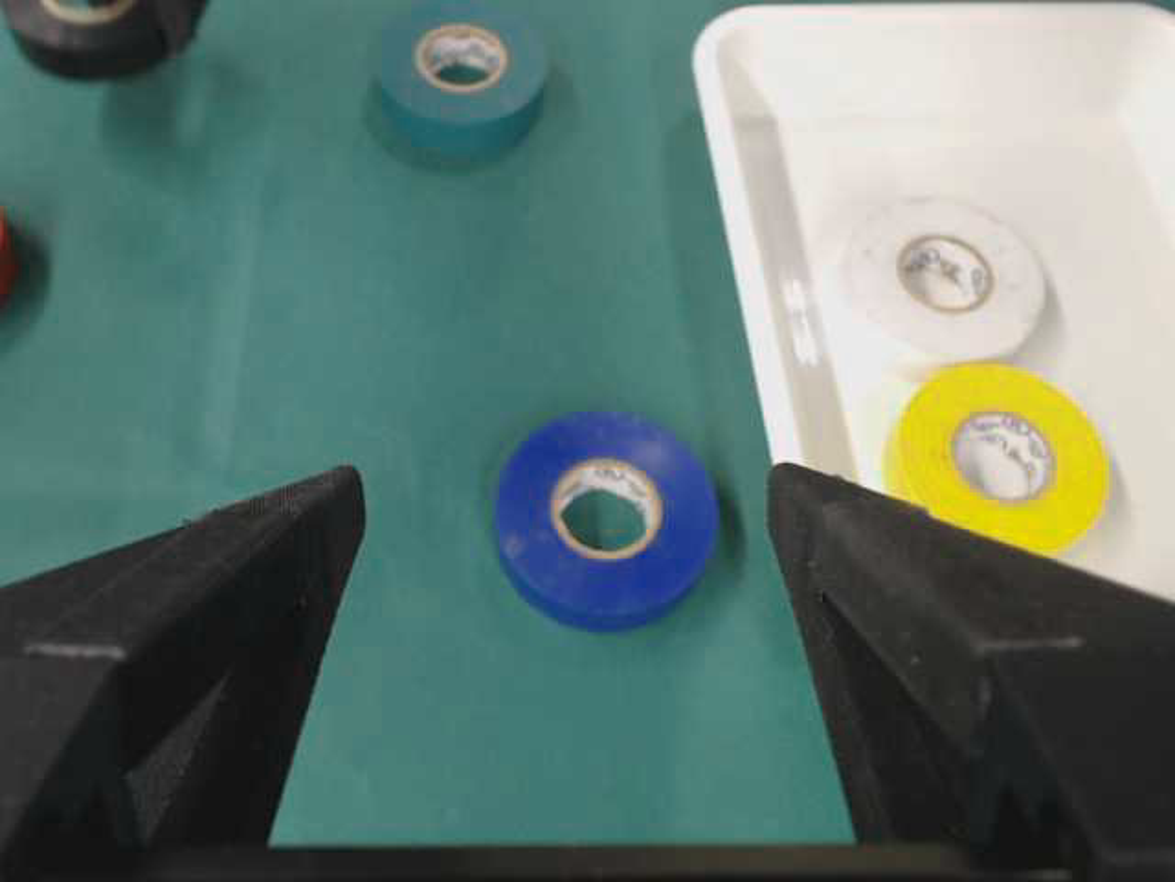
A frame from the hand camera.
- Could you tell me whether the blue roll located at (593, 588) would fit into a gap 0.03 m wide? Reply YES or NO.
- NO
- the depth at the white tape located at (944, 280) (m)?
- 0.459 m
